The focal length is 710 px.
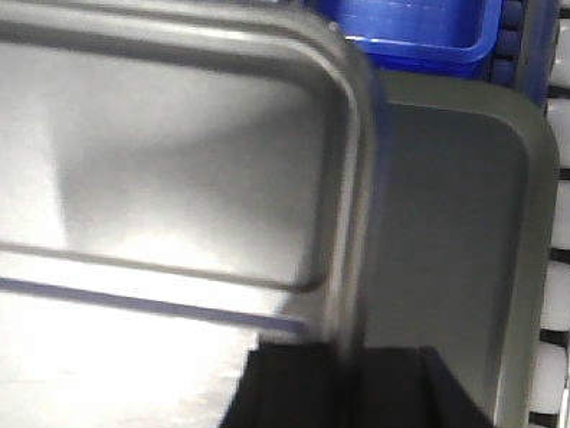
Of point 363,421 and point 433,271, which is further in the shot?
point 433,271

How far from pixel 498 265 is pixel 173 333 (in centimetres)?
22.1

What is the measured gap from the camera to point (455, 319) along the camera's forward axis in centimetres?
32.6

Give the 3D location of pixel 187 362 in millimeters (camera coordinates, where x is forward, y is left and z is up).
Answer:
(141, 19, -29)

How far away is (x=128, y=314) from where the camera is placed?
0.143 metres

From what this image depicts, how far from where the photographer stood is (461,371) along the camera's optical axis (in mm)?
321

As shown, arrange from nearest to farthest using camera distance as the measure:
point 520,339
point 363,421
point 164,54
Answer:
point 363,421 < point 164,54 < point 520,339

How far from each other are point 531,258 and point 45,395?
0.782ft

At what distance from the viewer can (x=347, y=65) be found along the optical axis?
123 millimetres

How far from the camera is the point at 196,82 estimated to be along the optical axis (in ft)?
0.442

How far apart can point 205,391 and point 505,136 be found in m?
0.231

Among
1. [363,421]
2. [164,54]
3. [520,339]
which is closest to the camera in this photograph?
[363,421]

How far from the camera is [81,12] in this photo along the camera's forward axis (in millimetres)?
131

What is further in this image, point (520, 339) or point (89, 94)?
point (520, 339)

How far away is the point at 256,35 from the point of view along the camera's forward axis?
0.125m

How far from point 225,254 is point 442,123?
22.1cm

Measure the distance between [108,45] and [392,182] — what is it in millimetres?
220

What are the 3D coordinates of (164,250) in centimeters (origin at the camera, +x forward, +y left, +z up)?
(14.0, 2.3, -0.7)

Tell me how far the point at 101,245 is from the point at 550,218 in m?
0.240

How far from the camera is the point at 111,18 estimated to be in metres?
0.130

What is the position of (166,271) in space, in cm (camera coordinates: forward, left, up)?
(14.1, 2.3, -1.1)

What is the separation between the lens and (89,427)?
14.8 centimetres
